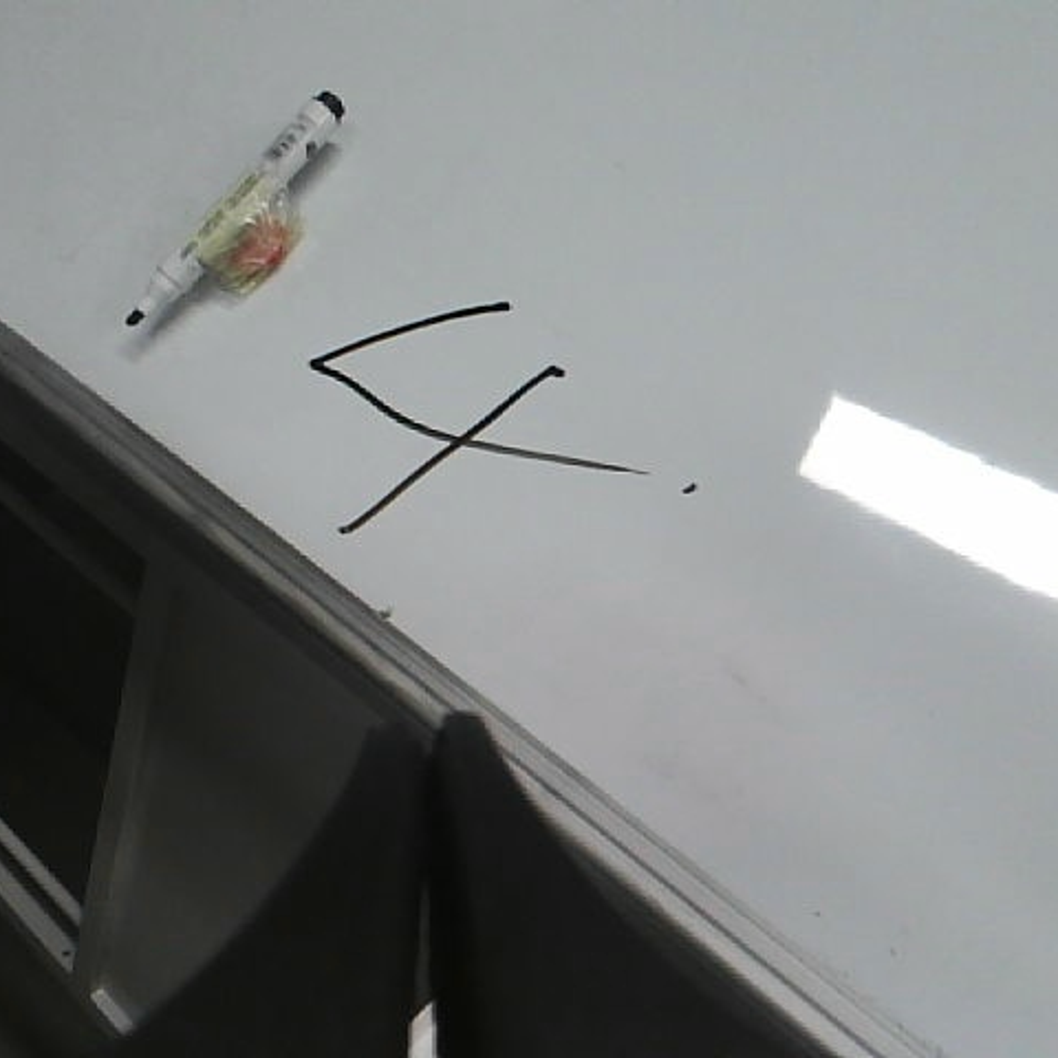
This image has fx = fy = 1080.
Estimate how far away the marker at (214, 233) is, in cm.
45.7
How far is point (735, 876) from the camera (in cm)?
33.4
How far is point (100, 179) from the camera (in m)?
0.503
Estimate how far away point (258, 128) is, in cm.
49.1
